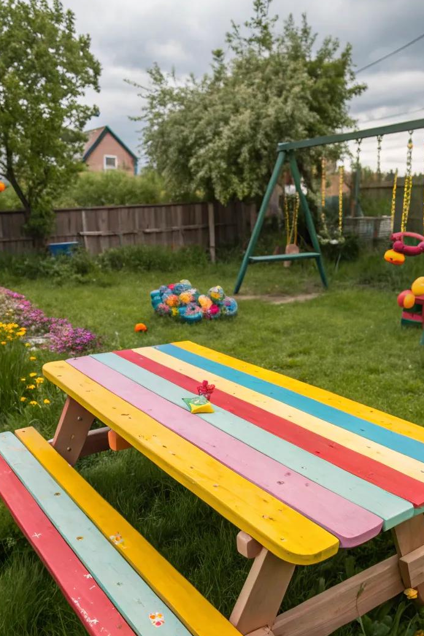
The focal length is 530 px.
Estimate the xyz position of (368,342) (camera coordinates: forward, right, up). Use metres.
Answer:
(5.27, 1.60, -0.25)

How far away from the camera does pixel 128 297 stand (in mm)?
8012

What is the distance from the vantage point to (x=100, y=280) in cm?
950

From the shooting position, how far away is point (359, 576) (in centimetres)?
154

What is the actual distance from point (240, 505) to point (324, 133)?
1014cm

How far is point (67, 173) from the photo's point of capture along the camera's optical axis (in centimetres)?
1096

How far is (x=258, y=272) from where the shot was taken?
1006cm

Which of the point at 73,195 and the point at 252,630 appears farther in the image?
the point at 73,195

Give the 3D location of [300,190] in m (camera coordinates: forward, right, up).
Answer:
(7.71, 1.32, 1.89)

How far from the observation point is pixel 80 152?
11277mm

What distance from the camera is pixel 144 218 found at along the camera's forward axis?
11.9 m

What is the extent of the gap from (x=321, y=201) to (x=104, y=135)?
23923 mm

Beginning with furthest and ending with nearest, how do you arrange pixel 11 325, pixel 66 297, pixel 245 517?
pixel 66 297, pixel 11 325, pixel 245 517

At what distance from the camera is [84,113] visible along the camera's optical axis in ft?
35.9

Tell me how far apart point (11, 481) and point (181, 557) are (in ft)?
2.39

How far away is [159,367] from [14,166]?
31.1 feet

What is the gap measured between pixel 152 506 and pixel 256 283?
682 centimetres

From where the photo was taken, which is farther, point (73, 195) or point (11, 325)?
point (73, 195)

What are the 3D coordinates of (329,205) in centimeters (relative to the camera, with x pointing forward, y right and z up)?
(1109, 251, 241)

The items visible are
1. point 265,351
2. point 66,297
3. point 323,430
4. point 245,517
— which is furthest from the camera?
point 66,297

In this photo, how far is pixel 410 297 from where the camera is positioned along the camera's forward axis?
5517mm

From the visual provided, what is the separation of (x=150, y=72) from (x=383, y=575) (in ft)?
37.1

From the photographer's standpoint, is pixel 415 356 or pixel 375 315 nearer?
pixel 415 356
